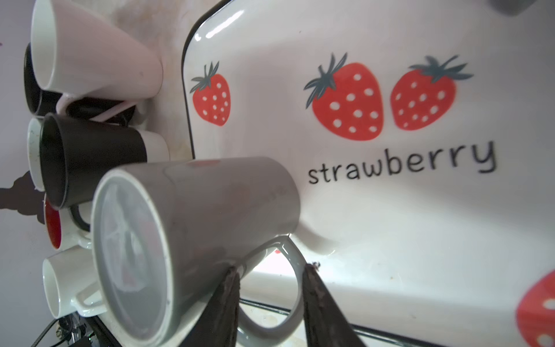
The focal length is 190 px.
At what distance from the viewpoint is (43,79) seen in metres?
0.199

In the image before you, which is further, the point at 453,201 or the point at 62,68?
the point at 62,68

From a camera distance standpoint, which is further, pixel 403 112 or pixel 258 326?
pixel 403 112

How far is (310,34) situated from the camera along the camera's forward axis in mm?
154

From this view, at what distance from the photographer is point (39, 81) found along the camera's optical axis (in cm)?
19.6

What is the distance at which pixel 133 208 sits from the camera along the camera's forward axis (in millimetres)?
82

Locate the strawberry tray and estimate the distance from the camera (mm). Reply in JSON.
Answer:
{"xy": [390, 225], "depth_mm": 133}

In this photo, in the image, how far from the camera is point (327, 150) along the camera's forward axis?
152 mm

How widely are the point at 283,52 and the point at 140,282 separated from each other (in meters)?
0.174

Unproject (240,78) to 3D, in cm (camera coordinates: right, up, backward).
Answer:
(-2.9, 7.9, -19.1)

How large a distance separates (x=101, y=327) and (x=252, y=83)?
0.568 meters

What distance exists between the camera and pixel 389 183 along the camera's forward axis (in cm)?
13.2

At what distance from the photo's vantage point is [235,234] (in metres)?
0.099

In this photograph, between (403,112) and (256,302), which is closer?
(403,112)

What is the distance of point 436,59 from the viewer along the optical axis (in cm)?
11.6

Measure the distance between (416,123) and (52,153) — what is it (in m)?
0.348

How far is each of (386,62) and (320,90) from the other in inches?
1.77

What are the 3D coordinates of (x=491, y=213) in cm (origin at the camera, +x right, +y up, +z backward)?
(12.3, -2.5, -10.8)
